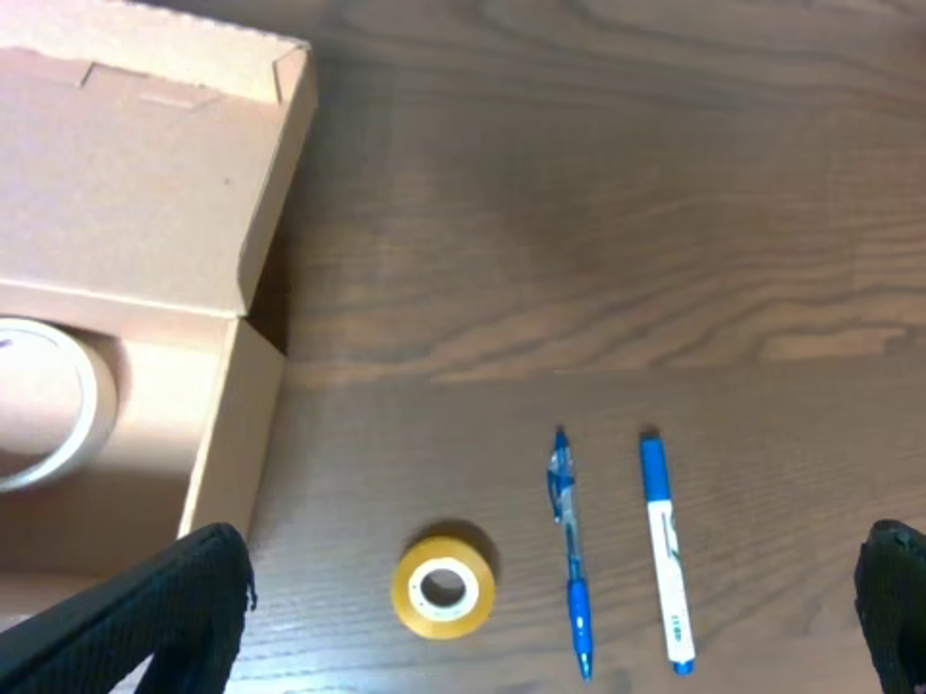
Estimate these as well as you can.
Camera's view: is leftward or rightward the way to push the pen at (560, 479) so it ends up touching the white roll at (2, 334)?
Leftward.
If the box at (126, 108) must end up exactly halfway across the photo, which way does it travel, right or left?
Right.
If the photo were mistakenly rotated 180 degrees and then flipped left-to-right, which side of centre would the box at (126, 108) be on, right or left?
Left.
Which way do you tap the white roll at (2, 334), right or left in this view, to open the gap between it and the pen at (560, 479)?
Left.
